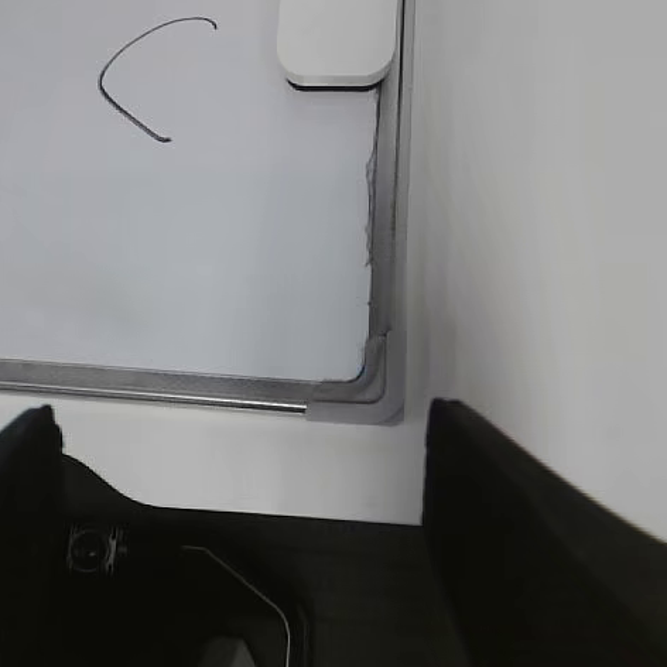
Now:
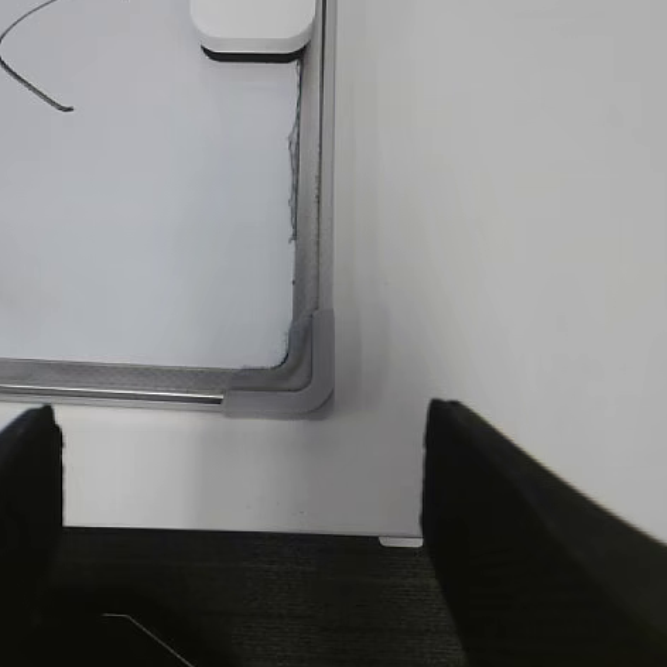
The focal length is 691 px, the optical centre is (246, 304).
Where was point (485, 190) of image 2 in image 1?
[550, 214]
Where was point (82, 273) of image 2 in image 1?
[182, 292]
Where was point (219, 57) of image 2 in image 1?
[302, 88]
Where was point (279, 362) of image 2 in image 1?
[355, 375]
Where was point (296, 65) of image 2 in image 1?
[374, 93]
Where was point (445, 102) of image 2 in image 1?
[515, 127]
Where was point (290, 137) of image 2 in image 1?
[367, 165]
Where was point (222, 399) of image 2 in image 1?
[306, 408]
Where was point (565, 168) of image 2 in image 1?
[629, 193]
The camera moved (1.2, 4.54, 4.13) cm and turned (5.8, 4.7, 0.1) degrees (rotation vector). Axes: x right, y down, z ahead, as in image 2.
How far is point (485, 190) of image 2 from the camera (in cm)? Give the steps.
In image 1: (550, 214)
Lens distortion: small
Without the rotation = (550, 214) rotated by (-5.8, -4.7, -0.1) degrees = (482, 286)
Parallax in y = 286 − 190 = 96 px
Pixels from centre = 286 − 304 = -18 px
Depth = (focal length × move down − pixels from centre × move ahead) ÷ parallax = (691 × 4.54 − (-18) × 4.13) ÷ 96 = (3137.14 − (-74.34)) ÷ 96 = 3211.48 ÷ 96 = 33.5 cm
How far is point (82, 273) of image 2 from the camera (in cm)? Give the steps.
In image 1: (182, 292)
Lens distortion: small
Without the rotation = (182, 292) rotated by (-5.8, -4.7, -0.1) degrees = (124, 363)
Parallax in y = 363 − 273 = 90 px
Pixels from centre = 363 − 304 = 59 px
Depth = (focal length × move down − pixels from centre × move ahead) ÷ parallax = (691 × 4.54 − 59 × 4.13) ÷ 90 = (3137.14 − 243.67) ÷ 90 = 2893.47 ÷ 90 = 32.1 cm
